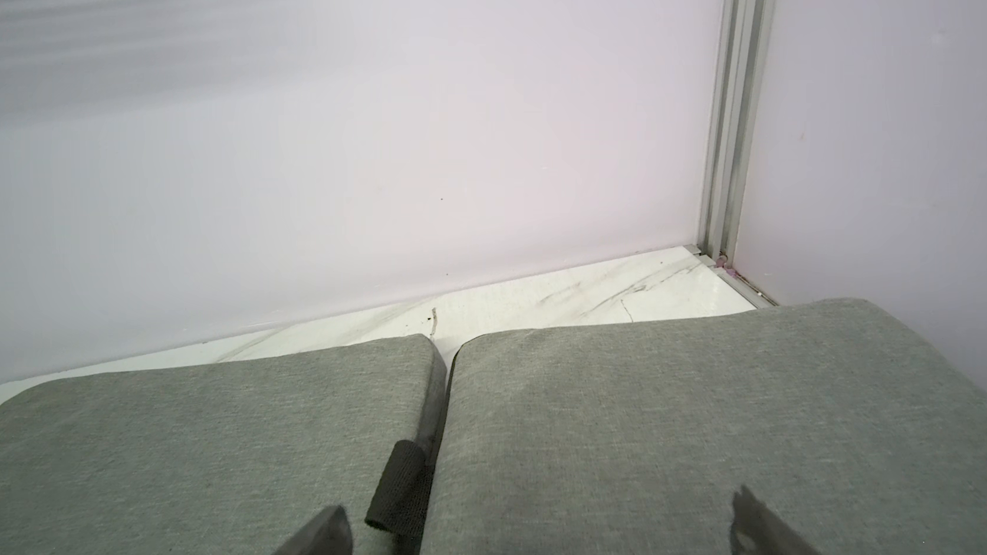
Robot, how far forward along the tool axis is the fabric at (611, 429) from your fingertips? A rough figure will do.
10 cm
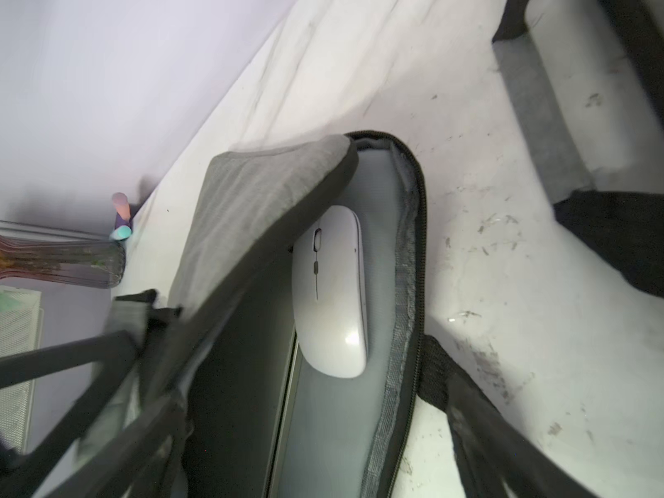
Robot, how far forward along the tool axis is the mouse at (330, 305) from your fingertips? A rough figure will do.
9 cm
